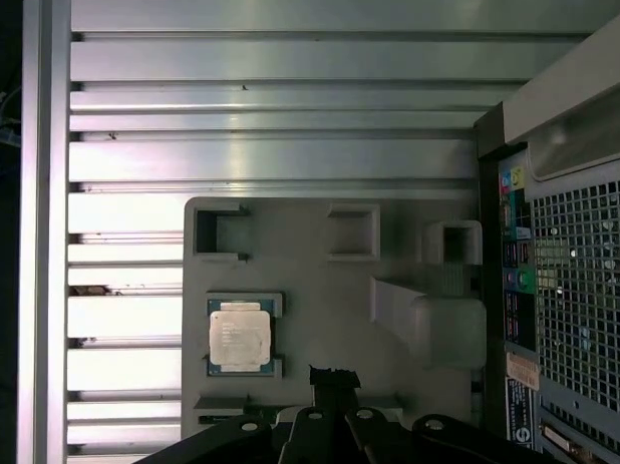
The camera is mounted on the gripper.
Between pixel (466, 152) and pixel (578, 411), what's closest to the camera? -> pixel (578, 411)
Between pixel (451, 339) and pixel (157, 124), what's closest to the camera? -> pixel (451, 339)
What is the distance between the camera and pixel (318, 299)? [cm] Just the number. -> 29.8
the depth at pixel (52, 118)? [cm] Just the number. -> 30.5
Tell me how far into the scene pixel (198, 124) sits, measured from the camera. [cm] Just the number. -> 30.9
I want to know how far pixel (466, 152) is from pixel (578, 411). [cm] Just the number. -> 19.0
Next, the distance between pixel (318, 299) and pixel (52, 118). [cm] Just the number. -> 24.9
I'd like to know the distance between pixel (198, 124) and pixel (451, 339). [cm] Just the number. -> 24.3
